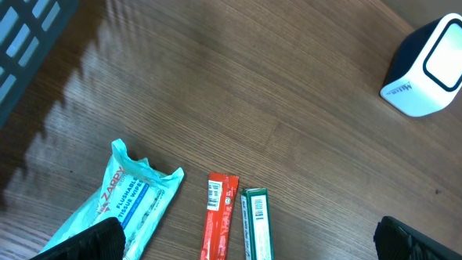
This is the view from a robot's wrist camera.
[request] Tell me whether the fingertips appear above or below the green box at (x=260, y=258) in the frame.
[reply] Above.
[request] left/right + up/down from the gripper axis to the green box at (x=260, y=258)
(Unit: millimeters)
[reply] 10 millimeters right, then 161 millimeters down.
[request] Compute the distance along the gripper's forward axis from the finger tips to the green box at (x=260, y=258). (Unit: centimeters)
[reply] 11.9 centimeters.
